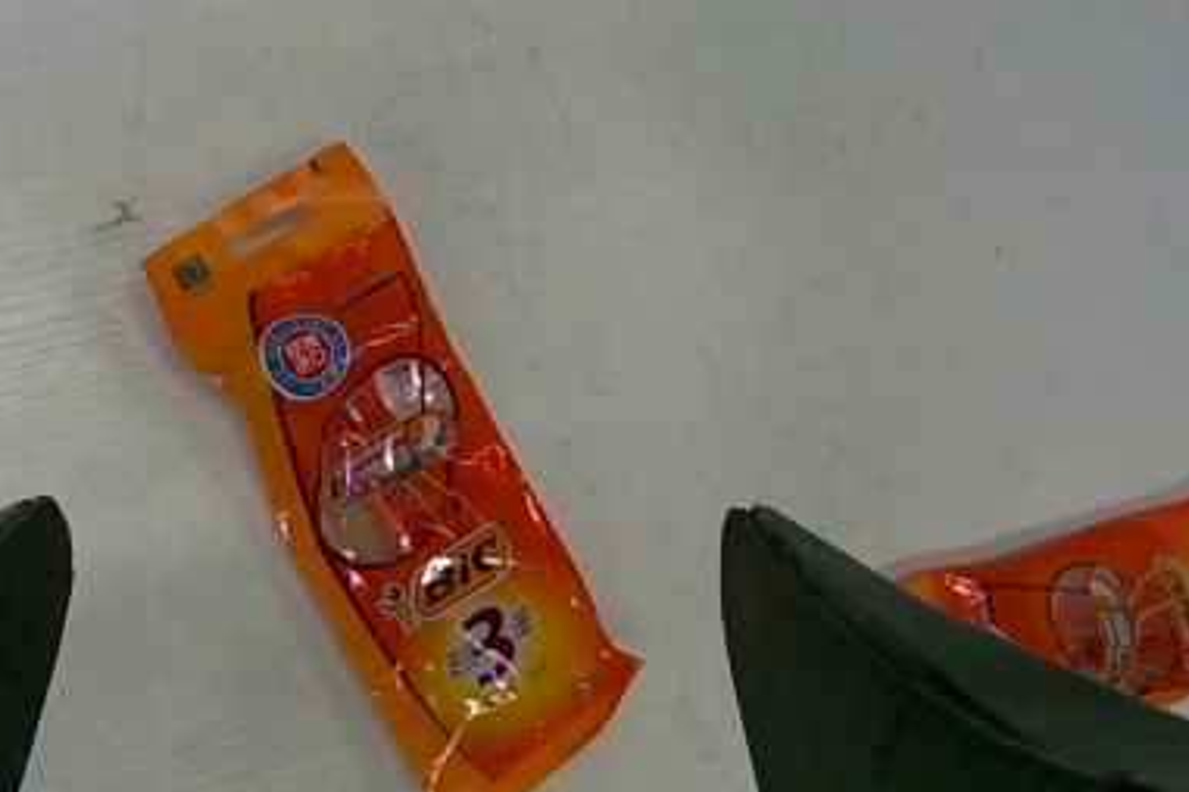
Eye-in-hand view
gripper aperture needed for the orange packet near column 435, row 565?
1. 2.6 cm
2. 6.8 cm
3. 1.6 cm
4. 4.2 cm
2

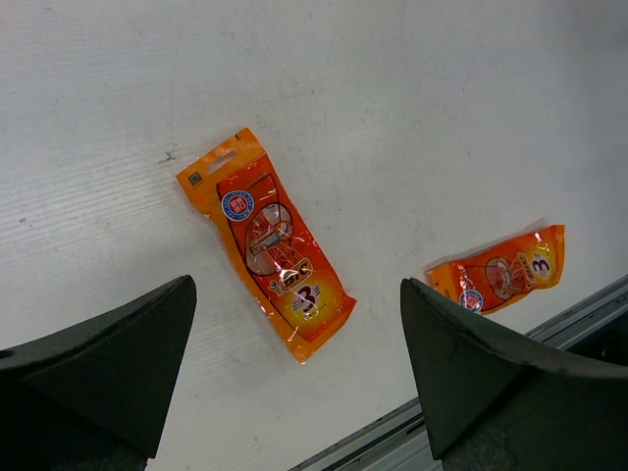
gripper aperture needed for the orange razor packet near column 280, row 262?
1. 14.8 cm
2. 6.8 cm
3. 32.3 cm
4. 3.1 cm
2

